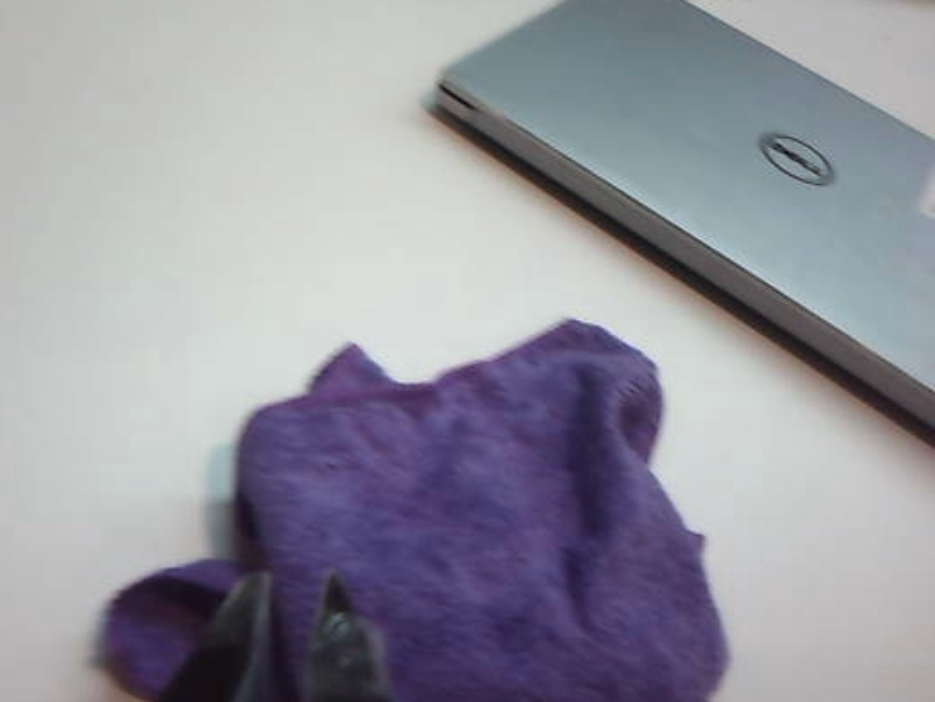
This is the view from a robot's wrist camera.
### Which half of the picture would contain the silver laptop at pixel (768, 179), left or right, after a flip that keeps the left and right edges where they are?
right

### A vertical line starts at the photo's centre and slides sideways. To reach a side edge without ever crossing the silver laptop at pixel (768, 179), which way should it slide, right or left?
left

